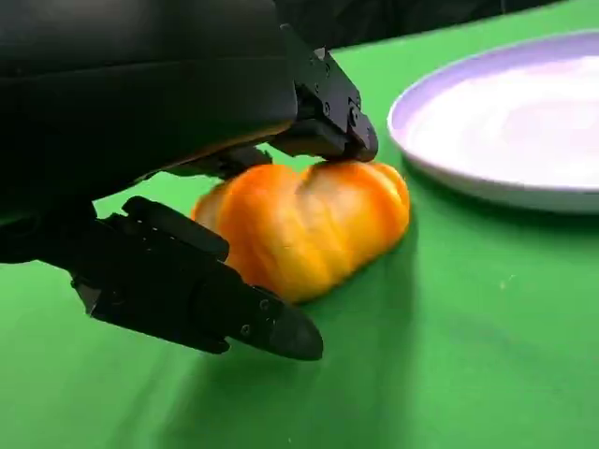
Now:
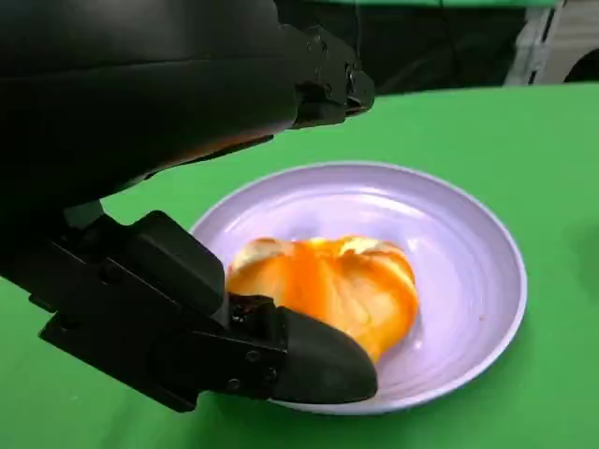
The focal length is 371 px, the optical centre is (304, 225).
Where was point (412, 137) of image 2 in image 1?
out of view
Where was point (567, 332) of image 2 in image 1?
out of view
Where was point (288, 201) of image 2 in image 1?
[482, 84]
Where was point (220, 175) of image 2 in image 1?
[392, 87]
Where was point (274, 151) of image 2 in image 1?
[443, 63]
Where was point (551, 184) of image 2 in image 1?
out of view
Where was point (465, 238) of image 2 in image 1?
out of view
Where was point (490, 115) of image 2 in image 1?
out of view
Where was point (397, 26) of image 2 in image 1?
out of view
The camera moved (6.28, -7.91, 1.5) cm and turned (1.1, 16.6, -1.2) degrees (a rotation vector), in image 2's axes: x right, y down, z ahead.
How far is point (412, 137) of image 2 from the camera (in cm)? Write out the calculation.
Same point in image 1: out of view, so can't triangulate
Estimated depth ≈ 38.7 cm
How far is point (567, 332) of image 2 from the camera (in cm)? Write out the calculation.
Same point in image 1: out of view, so can't triangulate
Estimated depth ≈ 18.6 cm
